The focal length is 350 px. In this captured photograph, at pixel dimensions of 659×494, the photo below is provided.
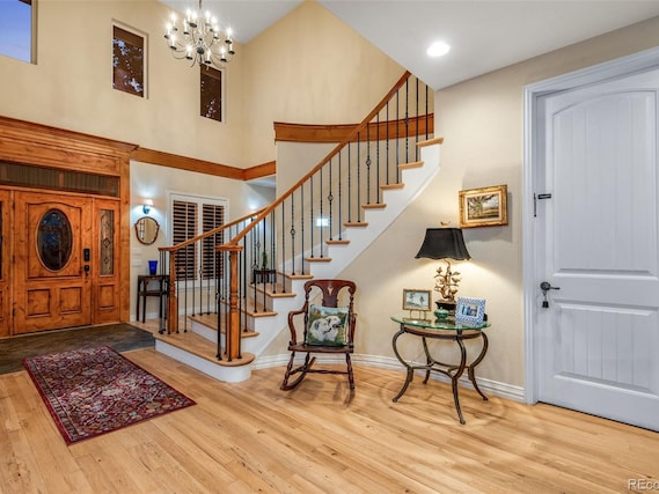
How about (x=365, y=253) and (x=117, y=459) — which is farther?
(x=365, y=253)

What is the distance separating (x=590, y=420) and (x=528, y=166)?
197cm

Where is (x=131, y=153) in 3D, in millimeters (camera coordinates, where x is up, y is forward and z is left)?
(1653, 6113, 3485)

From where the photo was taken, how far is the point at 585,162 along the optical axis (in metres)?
2.61

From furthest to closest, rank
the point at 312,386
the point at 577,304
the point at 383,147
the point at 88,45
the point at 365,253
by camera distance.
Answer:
the point at 88,45
the point at 383,147
the point at 365,253
the point at 312,386
the point at 577,304

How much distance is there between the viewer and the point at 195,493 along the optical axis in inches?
69.4

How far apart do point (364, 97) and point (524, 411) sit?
15.3ft

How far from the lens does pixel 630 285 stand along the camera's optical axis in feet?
7.94

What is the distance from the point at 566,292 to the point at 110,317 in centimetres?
648

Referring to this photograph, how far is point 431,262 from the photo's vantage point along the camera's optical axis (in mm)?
3353

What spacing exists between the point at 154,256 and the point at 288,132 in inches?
137

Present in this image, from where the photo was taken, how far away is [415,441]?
2.23 m

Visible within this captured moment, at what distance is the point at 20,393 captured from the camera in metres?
2.99

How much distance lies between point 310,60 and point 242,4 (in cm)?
197

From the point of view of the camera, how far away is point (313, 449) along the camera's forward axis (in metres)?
2.15

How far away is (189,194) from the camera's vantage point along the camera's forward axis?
6837 mm

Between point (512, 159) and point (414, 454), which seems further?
point (512, 159)

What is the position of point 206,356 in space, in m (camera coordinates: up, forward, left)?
(-1.11, 3.49, 1.23)

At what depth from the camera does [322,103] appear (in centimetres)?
613

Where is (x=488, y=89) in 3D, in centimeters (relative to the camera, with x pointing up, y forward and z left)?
(140, 305, -141)

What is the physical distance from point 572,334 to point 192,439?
9.44ft

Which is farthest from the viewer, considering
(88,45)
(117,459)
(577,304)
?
(88,45)

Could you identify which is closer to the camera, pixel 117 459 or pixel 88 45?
pixel 117 459
